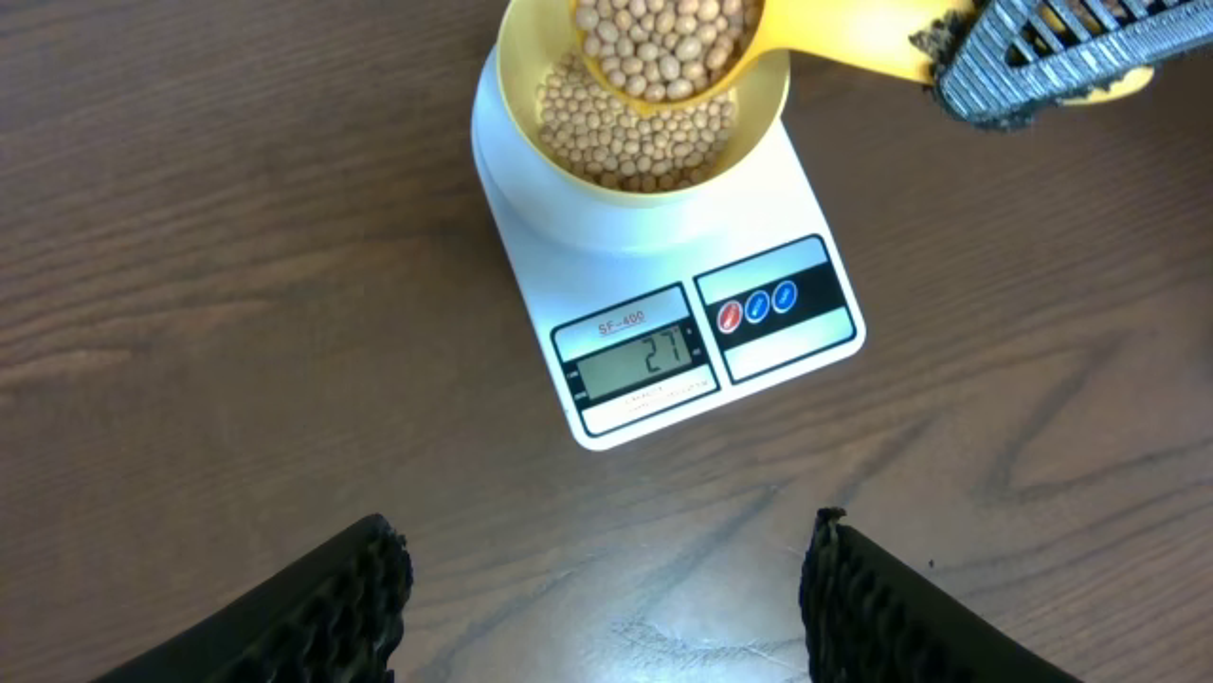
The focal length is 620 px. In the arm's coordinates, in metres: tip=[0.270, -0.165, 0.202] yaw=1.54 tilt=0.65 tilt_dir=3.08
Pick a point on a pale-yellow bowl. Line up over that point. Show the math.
Pale-yellow bowl: at (537, 38)
Going straight down, the gripper lands at: (597, 494)
Error right in the image ≈ -0.030 m
Error up in the image ≈ 0.193 m
Image right, in the arm's axes = (cos(yaw), sin(yaw)) = (cos(1.54), sin(1.54)) = (0.031, 1.000)
Image up, in the arm's axes = (-sin(yaw), cos(yaw)) = (-1.000, 0.031)
Move = error right × image right + error up × image up = -0.030 × (0.031, 1.000) + 0.193 × (-1.000, 0.031) = (-0.194, -0.024) m
Target = tip + move = (0.270, -0.165) + (-0.194, -0.024) = (0.076, -0.189) m
Distance to move = √((-0.194)² + (-0.024)²) = 0.195 m
Already lined up (within 0.02 m)? 0.195 ≥ 0.02, so no
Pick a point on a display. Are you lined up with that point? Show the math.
Display: at (654, 353)
Going straight down, the gripper lands at: (597, 494)
Error right in the image ≈ 0.026 m
Error up in the image ≈ 0.066 m
Image right, in the arm's axes = (cos(yaw), sin(yaw)) = (cos(1.54), sin(1.54)) = (0.031, 1.000)
Image up, in the arm's axes = (-sin(yaw), cos(yaw)) = (-1.000, 0.031)
Move = error right × image right + error up × image up = 0.026 × (0.031, 1.000) + 0.066 × (-1.000, 0.031) = (-0.065, 0.028) m
Target = tip + move = (0.270, -0.165) + (-0.065, 0.028) = (0.205, -0.137) m
Distance to move = √((-0.065)² + 0.028²) = 0.071 m
Lined up (within 0.02 m)? 0.071 ≥ 0.02, so no
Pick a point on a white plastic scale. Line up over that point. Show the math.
White plastic scale: at (688, 295)
Going straight down, the gripper lands at: (597, 494)
Error right in the image ≈ 0.042 m
Error up in the image ≈ 0.094 m
Image right, in the arm's axes = (cos(yaw), sin(yaw)) = (cos(1.54), sin(1.54)) = (0.031, 1.000)
Image up, in the arm's axes = (-sin(yaw), cos(yaw)) = (-1.000, 0.031)
Move = error right × image right + error up × image up = 0.042 × (0.031, 1.000) + 0.094 × (-1.000, 0.031) = (-0.093, 0.045) m
Target = tip + move = (0.270, -0.165) + (-0.093, 0.045) = (0.177, -0.120) m
Distance to move = √((-0.093)² + 0.045²) = 0.103 m
Already lined up (within 0.02 m)? 0.103 ≥ 0.02, so no
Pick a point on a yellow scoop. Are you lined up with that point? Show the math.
Yellow scoop: at (853, 31)
Going straight down, the gripper lands at: (597, 494)
Error right in the image ≈ 0.066 m
Error up in the image ≈ 0.129 m
Image right, in the arm's axes = (cos(yaw), sin(yaw)) = (cos(1.54), sin(1.54)) = (0.031, 1.000)
Image up, in the arm's axes = (-sin(yaw), cos(yaw)) = (-1.000, 0.031)
Move = error right × image right + error up × image up = 0.066 × (0.031, 1.000) + 0.129 × (-1.000, 0.031) = (-0.127, 0.070) m
Target = tip + move = (0.270, -0.165) + (-0.127, 0.070) = (0.143, -0.095) m
Distance to move = √((-0.127)² + 0.070²) = 0.145 m
Lined up (within 0.02 m)? 0.145 ≥ 0.02, so no
